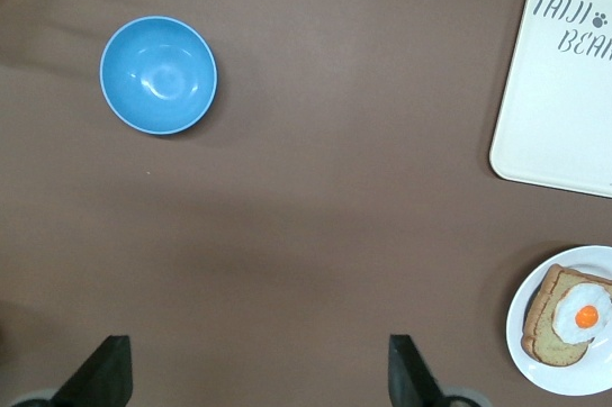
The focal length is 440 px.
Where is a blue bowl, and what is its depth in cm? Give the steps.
Pixel: (159, 75)
Edges: (158, 16), (158, 134)
Size in the image = 134 - 16 = 118 px
Real size ≈ 13.7 cm
Distance = focal length × real size / size in the image = 440 × 13.7 / 118 = 51.1 cm
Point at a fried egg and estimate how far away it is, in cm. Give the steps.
Pixel: (582, 314)
Edges: (559, 336), (605, 290)
Size in the image = √((605 - 559)² + (336 - 290)²) = 65 px
Real size ≈ 8.7 cm
Distance = focal length × real size / size in the image = 440 × 8.7 / 65 = 58.9 cm
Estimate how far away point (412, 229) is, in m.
0.59
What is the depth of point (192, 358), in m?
0.61
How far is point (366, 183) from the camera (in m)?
0.58
